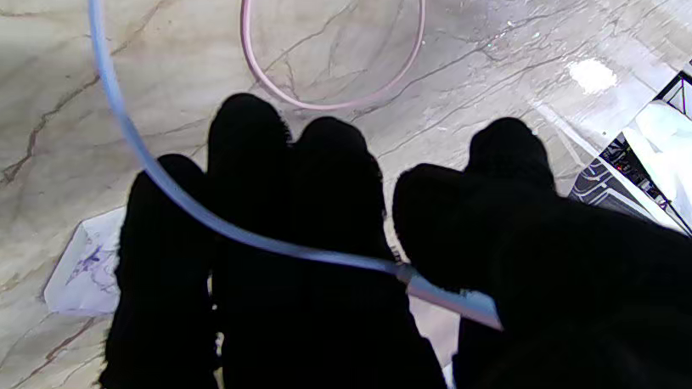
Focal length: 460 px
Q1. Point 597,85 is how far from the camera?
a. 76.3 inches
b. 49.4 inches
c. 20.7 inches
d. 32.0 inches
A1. c. 20.7 inches

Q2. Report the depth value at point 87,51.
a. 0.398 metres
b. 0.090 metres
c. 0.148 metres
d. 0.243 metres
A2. c. 0.148 metres

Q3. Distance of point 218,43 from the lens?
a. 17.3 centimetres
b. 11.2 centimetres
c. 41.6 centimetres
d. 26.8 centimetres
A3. a. 17.3 centimetres

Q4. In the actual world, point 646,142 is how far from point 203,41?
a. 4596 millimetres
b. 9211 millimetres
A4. a. 4596 millimetres

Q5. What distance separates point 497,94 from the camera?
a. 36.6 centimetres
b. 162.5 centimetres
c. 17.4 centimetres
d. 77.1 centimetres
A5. a. 36.6 centimetres

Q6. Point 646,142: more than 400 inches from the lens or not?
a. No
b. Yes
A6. a. No

